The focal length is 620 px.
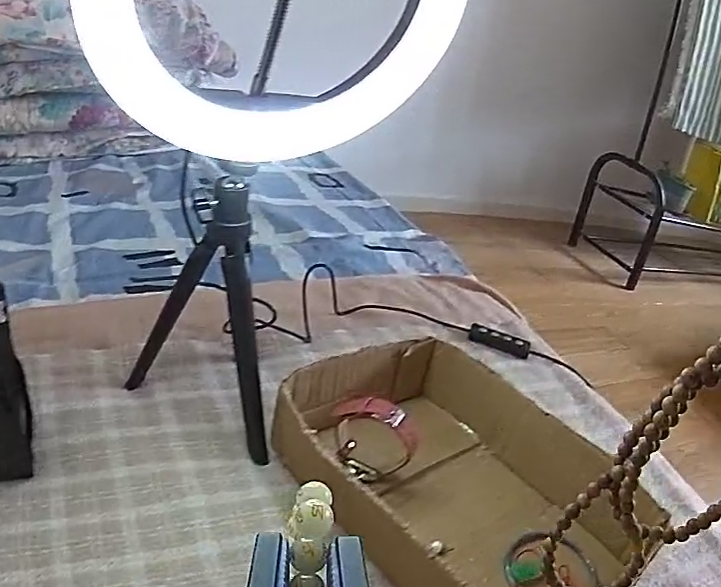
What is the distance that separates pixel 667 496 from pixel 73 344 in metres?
0.559

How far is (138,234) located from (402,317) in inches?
15.05

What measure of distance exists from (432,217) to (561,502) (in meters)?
1.685

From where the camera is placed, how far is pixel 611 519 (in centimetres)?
40.5

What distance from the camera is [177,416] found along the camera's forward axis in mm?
463

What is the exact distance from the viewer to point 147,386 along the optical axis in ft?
1.606

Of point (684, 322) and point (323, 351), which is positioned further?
point (684, 322)

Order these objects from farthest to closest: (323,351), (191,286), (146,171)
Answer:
(146,171)
(323,351)
(191,286)

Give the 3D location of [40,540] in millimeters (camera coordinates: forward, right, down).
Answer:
(327, -201, 150)

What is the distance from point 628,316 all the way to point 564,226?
0.708m

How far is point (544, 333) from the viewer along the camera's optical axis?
4.819 feet

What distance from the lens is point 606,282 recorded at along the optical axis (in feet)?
6.197

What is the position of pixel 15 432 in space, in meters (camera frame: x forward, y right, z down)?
(0.350, -0.225, 0.085)

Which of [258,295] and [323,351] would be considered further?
[258,295]

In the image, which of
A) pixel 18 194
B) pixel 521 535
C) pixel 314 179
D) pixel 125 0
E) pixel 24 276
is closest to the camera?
pixel 125 0

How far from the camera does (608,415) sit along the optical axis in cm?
57.9

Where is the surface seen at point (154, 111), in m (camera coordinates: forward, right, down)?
(0.330, -0.114, -0.108)

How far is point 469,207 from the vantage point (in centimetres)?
217.2

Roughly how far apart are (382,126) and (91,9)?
1673mm

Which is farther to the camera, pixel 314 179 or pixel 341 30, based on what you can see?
pixel 341 30

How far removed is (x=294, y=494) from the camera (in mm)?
412

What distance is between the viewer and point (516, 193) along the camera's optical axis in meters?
2.219

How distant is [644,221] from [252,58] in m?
1.706
